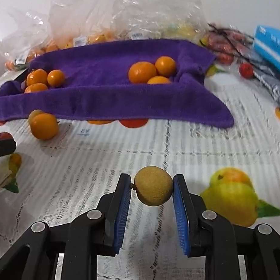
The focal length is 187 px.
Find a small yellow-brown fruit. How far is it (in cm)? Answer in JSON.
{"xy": [153, 189], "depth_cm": 10.5}
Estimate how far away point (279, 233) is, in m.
0.10
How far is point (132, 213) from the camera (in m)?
0.13
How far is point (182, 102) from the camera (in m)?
0.20
